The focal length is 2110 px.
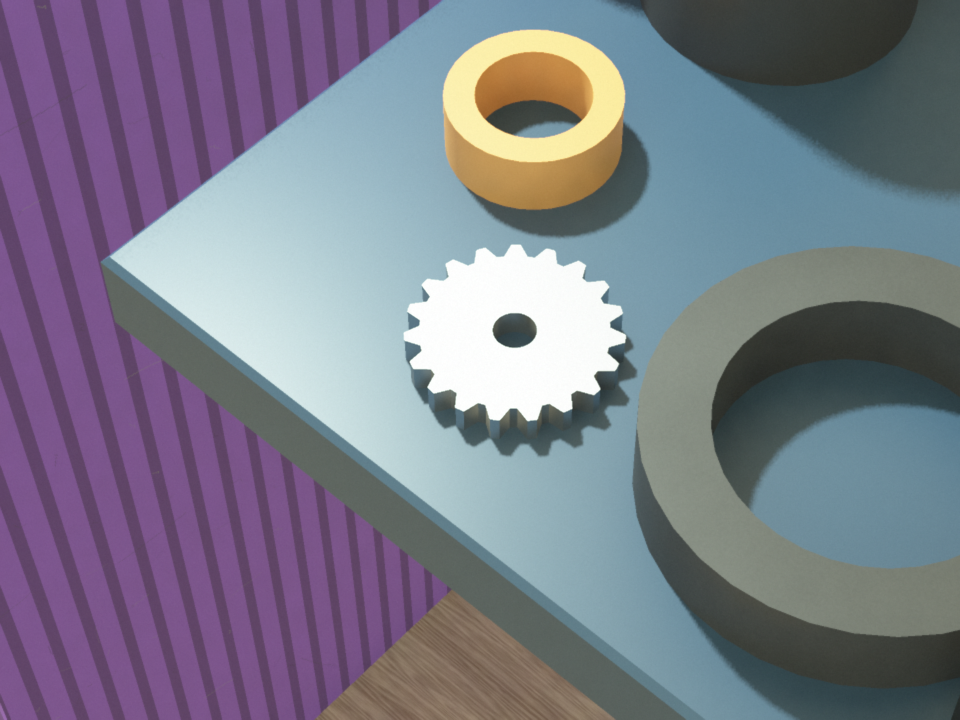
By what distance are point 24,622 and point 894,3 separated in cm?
54.5

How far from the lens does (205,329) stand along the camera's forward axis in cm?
54.3

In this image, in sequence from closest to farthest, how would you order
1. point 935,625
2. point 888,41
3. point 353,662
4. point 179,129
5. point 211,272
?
point 935,625, point 211,272, point 888,41, point 179,129, point 353,662

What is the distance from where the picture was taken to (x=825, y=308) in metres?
0.52

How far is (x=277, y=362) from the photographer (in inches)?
21.13

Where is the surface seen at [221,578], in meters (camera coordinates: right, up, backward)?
(-0.133, -0.113, -1.088)

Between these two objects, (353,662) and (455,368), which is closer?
(455,368)

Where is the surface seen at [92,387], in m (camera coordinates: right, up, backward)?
(-0.165, -0.012, -0.898)

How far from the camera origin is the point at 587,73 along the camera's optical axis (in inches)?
22.43

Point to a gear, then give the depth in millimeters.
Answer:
(503, 374), 523 millimeters

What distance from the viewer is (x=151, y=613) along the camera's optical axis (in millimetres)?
1051

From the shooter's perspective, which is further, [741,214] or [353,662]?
[353,662]

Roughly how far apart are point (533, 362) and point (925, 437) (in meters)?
0.10

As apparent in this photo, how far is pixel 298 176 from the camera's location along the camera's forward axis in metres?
0.57

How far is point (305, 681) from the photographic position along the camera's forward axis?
1243mm

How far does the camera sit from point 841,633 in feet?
1.52

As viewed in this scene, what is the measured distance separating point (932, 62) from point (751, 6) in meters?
0.06
